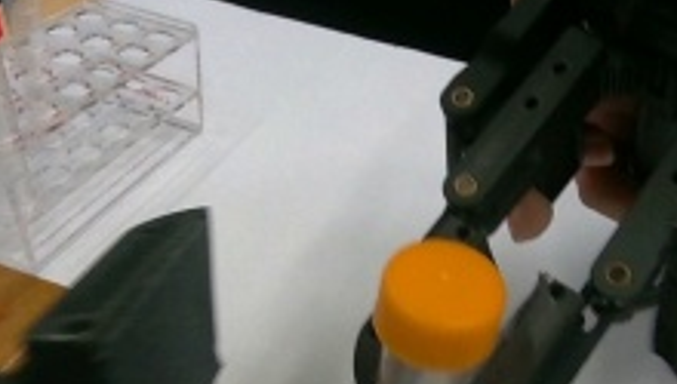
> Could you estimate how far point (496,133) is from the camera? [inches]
6 in.
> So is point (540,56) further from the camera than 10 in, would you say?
No.
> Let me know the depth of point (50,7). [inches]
25 in.
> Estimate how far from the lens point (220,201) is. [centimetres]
39 cm.
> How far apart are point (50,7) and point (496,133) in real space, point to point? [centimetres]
57 cm.
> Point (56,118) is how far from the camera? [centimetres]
32 cm.
